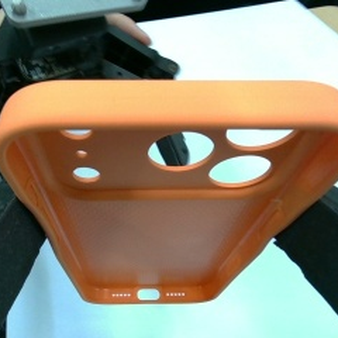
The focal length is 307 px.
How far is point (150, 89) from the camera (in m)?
0.056
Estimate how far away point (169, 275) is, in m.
0.159
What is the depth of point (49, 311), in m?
0.244
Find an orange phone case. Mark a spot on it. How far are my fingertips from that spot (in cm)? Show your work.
Where the fingertips would meet: at (157, 186), depth: about 11.2 cm
Orange phone case: at (173, 198), depth: about 8.4 cm
Forward = object depth - fingertip depth = 8.4 - 11.2 = -2.8 cm
Right of the fingertips: about 0.2 cm
Down from the fingertips: about 0.1 cm
Distance = sqrt(forward^2 + right^2 + down^2) = sqrt((-2.8)^2 + 0.2^2 + 0.1^2) = 2.8 cm
